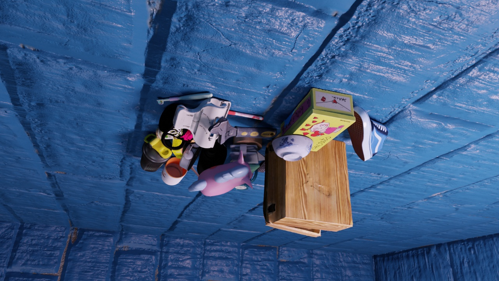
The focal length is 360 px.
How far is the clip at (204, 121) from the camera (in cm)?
92.0
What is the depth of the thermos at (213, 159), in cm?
120.7
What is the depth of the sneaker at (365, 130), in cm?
100.6
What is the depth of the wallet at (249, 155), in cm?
115.6
